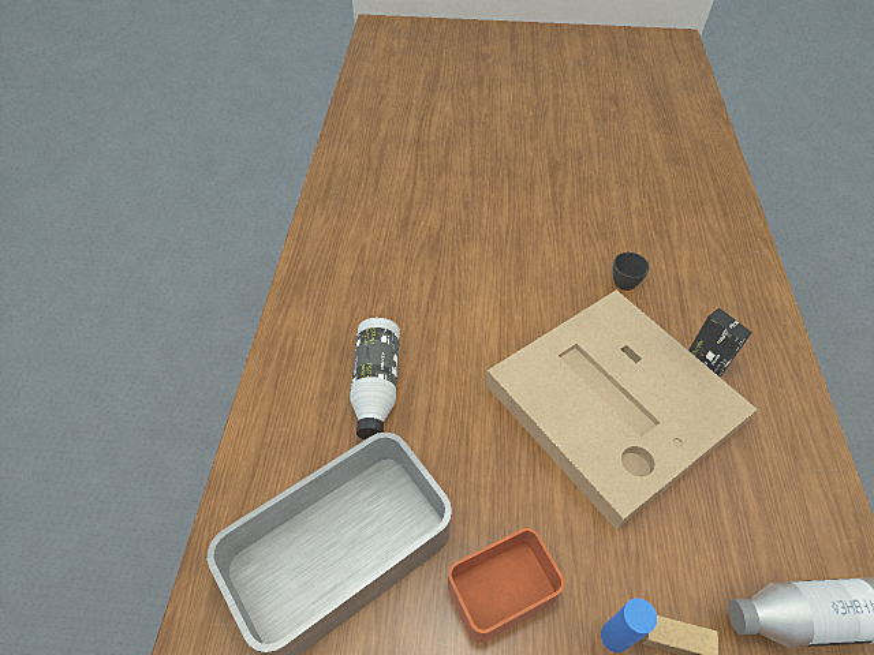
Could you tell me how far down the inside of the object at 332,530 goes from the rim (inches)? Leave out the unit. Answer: 2.1
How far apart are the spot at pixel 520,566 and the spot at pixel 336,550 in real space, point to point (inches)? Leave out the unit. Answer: 7.3
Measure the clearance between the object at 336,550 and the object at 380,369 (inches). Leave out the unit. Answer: 0.6
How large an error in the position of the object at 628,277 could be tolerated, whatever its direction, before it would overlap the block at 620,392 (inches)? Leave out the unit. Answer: 1.0
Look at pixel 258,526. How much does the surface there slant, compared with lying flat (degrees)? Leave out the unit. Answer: 90
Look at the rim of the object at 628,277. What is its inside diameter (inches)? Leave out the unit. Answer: 1.7
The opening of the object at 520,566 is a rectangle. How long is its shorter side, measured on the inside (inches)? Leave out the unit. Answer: 2.4
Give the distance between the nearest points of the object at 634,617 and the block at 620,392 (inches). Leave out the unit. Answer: 3.5
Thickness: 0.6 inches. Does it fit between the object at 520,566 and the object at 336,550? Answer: yes
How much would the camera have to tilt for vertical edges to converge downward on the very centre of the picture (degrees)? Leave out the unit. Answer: 37
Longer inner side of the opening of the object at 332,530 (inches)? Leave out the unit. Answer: 8.0
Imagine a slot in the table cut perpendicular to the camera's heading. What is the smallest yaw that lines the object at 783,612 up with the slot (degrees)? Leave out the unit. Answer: 3
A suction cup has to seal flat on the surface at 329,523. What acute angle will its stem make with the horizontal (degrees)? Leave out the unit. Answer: 90
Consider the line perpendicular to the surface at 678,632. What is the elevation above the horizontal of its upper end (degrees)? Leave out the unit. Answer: 90
